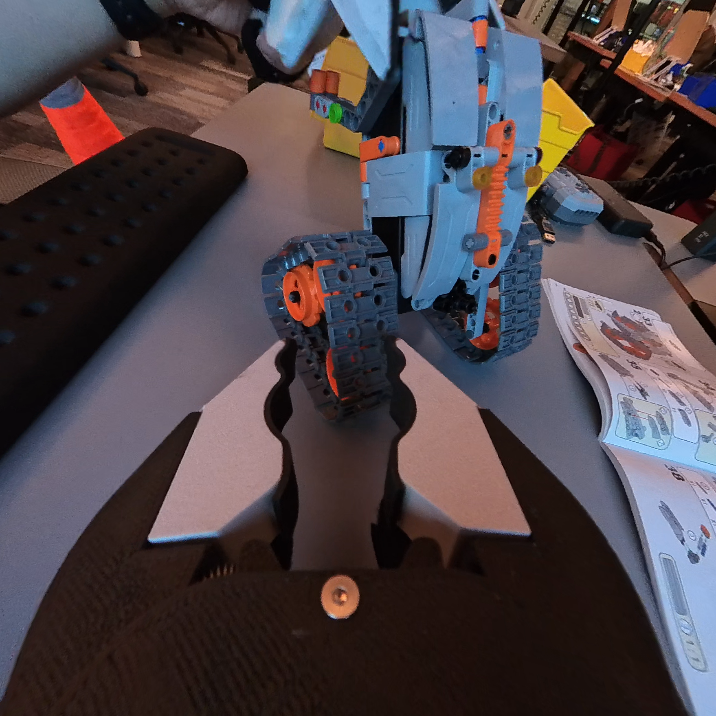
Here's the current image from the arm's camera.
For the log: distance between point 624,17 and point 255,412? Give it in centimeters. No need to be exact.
500 cm.
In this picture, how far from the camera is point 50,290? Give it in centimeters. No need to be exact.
17 cm.
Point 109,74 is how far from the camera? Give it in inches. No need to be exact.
81 in.
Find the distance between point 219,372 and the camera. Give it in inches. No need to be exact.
7 in.
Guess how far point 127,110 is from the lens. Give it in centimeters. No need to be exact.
183 cm.
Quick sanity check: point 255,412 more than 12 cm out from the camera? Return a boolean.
False
